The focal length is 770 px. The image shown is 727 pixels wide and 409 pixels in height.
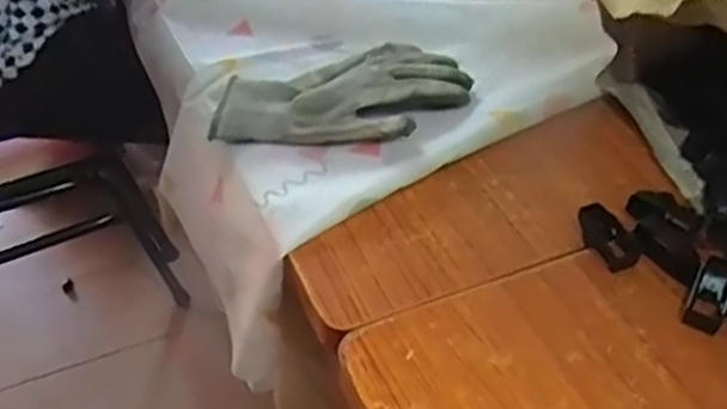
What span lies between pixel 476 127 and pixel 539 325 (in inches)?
7.79

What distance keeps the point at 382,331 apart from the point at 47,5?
0.622m

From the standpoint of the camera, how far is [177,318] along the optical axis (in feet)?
3.924

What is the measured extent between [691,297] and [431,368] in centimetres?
17.7

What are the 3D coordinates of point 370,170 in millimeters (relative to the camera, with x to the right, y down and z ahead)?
(5, -26, 591)

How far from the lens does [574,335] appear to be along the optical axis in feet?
1.595

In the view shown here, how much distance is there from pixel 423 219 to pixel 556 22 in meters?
0.277

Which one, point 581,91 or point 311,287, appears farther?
point 581,91

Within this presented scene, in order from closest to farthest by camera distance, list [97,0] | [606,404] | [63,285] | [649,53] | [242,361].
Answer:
[606,404] < [242,361] < [649,53] < [97,0] < [63,285]

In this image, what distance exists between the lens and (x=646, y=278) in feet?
1.701

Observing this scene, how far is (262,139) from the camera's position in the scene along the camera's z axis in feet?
1.988

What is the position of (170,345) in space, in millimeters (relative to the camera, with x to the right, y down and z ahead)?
(-289, 210, 1151)

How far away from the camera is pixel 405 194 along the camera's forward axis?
1.895 ft

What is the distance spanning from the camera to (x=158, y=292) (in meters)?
1.311

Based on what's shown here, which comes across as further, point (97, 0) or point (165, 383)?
point (165, 383)

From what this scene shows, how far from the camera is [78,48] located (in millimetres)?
934

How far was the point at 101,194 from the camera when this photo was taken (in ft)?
3.635

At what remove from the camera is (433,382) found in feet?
1.515

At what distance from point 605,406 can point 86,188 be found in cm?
84.7

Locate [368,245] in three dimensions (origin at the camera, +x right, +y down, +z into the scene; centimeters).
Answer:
(0.4, 2.9, 54.4)

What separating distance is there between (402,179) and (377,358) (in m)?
0.160

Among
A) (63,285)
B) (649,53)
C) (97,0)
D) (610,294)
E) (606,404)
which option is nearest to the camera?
(606,404)

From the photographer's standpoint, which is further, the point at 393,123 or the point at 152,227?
the point at 152,227
